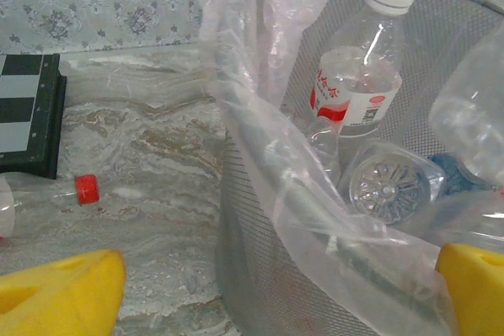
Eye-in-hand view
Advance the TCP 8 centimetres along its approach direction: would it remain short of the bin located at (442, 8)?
yes
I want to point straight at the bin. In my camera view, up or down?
up
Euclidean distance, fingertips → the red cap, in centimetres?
31.5 centimetres
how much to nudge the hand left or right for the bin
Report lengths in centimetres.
12.0 centimetres right
